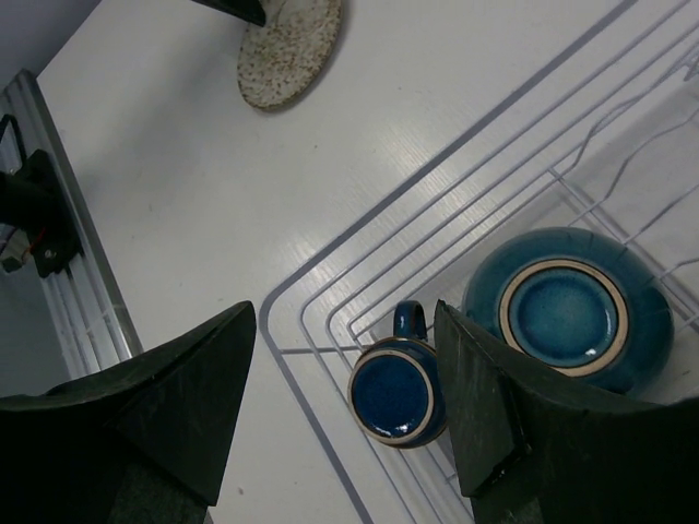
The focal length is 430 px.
Query: In a selfie-style mirrored version of this photo, is the glossy teal bowl located at (564, 294) on the left side?
Result: yes
Query: Would the glossy teal bowl located at (564, 294) mostly fit inside a crop of the image's left half?
Result: no
